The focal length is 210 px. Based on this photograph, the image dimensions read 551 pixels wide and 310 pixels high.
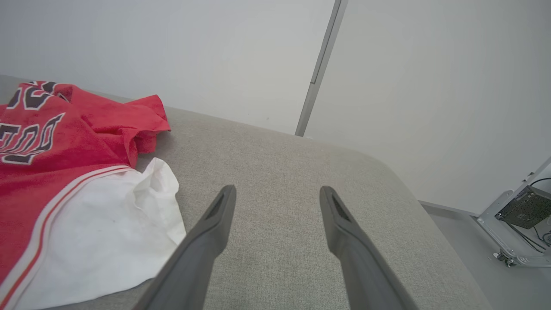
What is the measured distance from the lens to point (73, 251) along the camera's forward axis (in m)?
0.17

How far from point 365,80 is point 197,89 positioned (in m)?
0.50

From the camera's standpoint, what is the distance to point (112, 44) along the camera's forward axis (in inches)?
22.43

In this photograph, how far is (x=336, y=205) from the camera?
9.1 cm

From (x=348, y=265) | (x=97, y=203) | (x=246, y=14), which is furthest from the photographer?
(x=246, y=14)

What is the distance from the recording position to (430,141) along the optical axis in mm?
727

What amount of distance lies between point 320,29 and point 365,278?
2.012 ft

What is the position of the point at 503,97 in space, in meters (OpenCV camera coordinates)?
(0.720, -0.180, 0.632)

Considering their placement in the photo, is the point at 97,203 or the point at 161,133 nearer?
the point at 97,203

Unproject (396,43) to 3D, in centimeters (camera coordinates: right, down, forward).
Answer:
(33.8, -30.8, 57.8)

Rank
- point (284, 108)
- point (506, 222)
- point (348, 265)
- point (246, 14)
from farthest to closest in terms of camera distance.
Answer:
point (506, 222)
point (284, 108)
point (246, 14)
point (348, 265)

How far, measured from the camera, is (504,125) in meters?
0.68

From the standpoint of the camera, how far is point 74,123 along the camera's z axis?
205 mm

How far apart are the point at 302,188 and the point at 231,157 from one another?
0.382ft

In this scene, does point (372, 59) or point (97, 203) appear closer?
point (97, 203)

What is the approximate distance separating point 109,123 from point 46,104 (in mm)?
63

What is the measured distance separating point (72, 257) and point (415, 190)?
100.1cm

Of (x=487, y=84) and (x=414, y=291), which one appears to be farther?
(x=487, y=84)

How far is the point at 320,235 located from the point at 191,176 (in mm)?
172

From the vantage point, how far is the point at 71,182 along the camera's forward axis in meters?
0.19

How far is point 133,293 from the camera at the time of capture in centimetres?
16.2

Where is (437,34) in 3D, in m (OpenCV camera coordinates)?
(0.444, -0.329, 0.560)

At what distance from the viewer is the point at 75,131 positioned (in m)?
0.20
